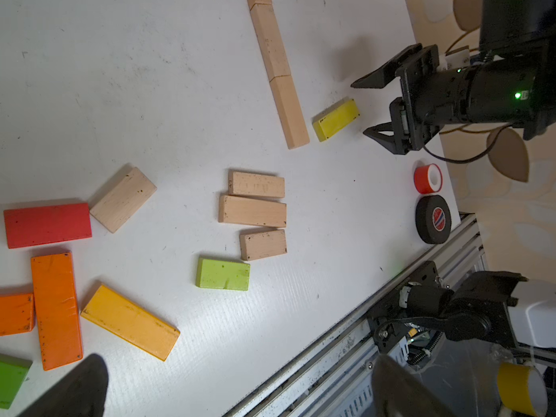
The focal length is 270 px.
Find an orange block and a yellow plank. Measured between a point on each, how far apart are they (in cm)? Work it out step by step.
Orange block: pixel (53, 284), depth ≈ 22.4 cm
Yellow plank: pixel (109, 310), depth ≈ 24.1 cm
Difference in the image plane ≈ 4.7 cm
Depth difference = 24.1 - 22.4 = 1.7 cm
Straight-line distance = √(difference in the image plane² + depth difference²) = √(4.7² + 1.7²) = 5.0 cm
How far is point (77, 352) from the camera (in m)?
0.229
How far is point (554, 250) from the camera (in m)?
0.518
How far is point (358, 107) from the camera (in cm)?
44.4
